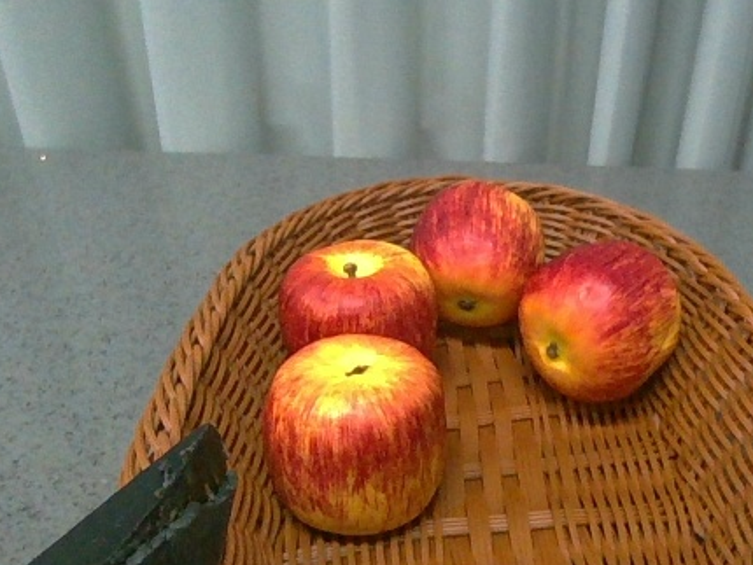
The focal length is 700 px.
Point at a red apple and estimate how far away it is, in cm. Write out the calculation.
Position in the image: (475, 238)
Endpoints: (443, 316), (505, 187)
Size in the image = √((505 - 443)² + (316 - 187)²) = 143 px
Real size ≈ 7.4 cm
Distance from the camera = focal length × real size / size in the image = 700 × 7.4 / 143 = 36.2 cm
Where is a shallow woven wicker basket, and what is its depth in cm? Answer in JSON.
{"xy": [601, 550], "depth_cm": 25.6}
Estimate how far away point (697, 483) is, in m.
0.28
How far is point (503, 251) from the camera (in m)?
0.34
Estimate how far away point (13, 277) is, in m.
0.45
